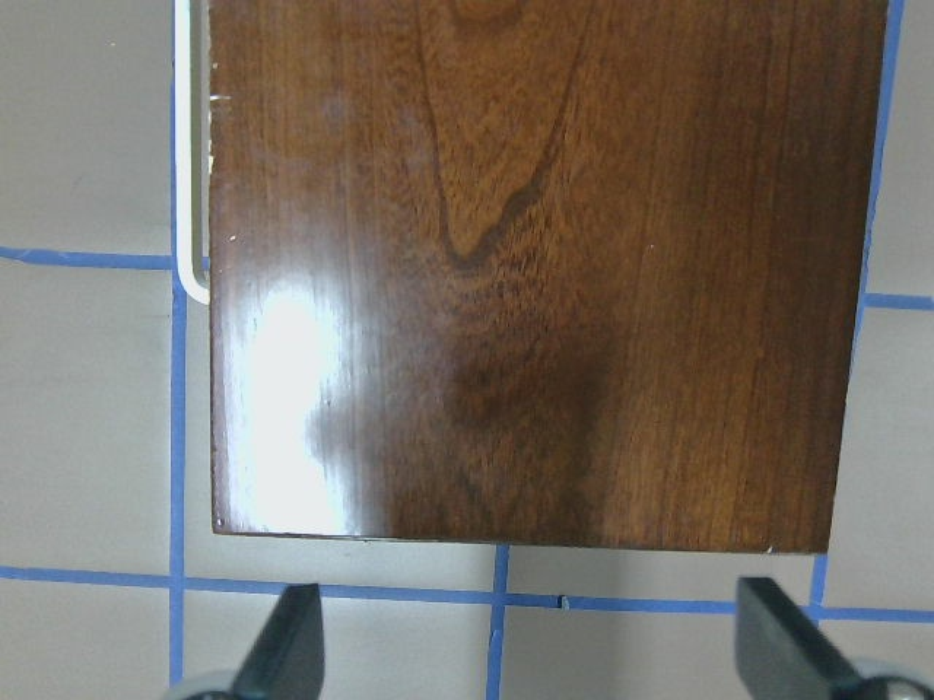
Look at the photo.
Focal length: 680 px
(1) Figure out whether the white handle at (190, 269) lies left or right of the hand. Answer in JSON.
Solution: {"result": "left"}
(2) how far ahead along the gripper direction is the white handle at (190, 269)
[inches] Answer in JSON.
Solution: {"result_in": 6.7}
